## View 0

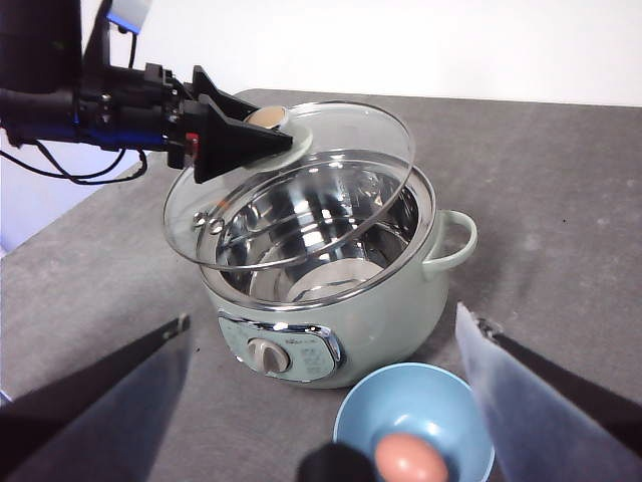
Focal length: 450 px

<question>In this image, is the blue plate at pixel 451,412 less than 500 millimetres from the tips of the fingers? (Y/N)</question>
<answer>Y</answer>
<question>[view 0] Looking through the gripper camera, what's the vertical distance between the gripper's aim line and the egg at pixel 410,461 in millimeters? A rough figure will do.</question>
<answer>down 210</answer>
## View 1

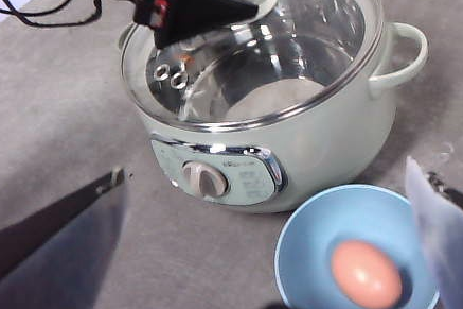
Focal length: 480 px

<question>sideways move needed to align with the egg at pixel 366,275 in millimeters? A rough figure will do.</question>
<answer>right 70</answer>
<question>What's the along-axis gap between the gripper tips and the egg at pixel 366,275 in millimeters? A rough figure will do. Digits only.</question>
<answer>161</answer>
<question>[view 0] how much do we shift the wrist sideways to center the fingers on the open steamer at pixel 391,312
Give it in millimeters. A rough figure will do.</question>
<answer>right 53</answer>
